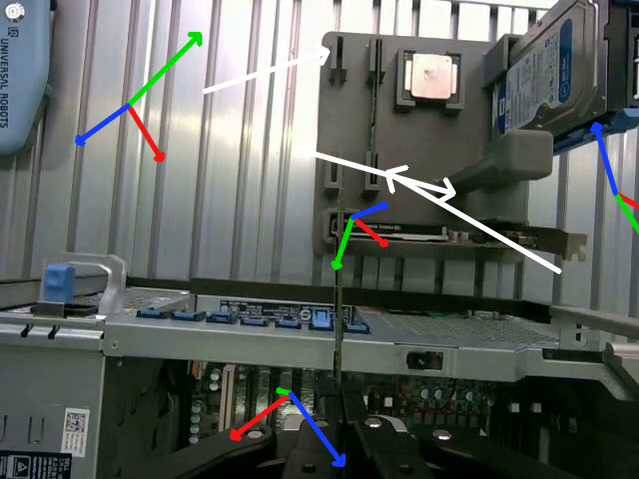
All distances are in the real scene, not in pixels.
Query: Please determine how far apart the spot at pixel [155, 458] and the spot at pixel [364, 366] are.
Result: 0.201 m
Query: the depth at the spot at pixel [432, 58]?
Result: 0.371 m
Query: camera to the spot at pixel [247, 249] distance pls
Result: 0.377 m
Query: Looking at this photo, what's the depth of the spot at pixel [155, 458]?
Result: 0.299 m
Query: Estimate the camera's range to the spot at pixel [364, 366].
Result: 0.211 m
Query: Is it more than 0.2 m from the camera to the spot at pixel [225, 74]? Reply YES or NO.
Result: YES
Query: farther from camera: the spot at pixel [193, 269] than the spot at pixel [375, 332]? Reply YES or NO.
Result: YES
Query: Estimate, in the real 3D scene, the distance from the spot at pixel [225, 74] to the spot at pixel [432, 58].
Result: 0.201 m
